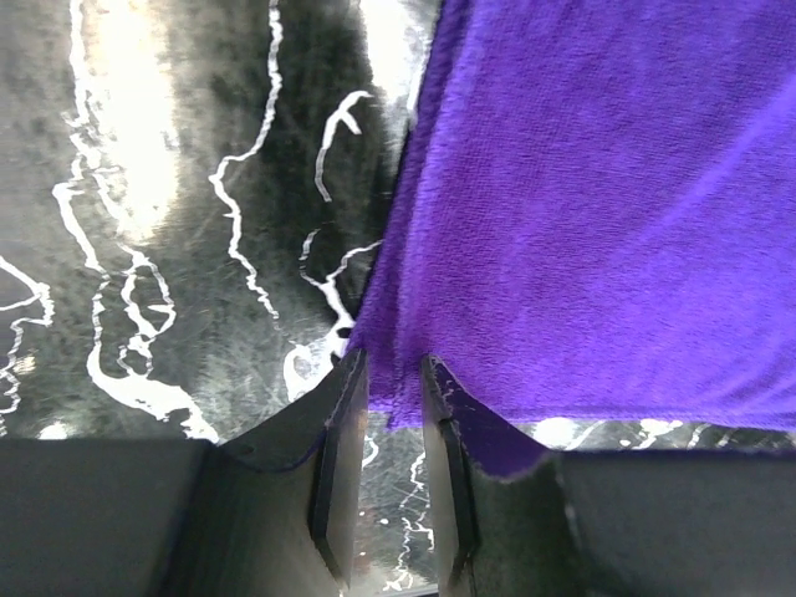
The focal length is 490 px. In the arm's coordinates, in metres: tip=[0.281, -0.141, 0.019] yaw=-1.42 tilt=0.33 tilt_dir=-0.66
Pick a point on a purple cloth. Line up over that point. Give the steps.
Purple cloth: pixel (590, 248)
Going straight down, the gripper lands at: (387, 347)
Gap right in the image ≈ 0.063 m
Gap up in the image ≈ 0.032 m
Image right, in the arm's axes = (cos(yaw), sin(yaw)) = (cos(-1.42), sin(-1.42)) = (0.150, -0.989)
Image up, in the arm's axes = (-sin(yaw), cos(yaw)) = (0.989, 0.150)
Move = gap right * image right + gap up * image up = 0.063 * (0.150, -0.989) + 0.032 * (0.989, 0.150) = (0.041, -0.058) m
New position = tip + move = (0.281, -0.141) + (0.041, -0.058) = (0.322, -0.199) m
Distance to move = sqrt(0.041^2 + (-0.058)^2) = 0.071 m
Lined up before the move (within 0.02 m)? 0.071 >= 0.02, so no
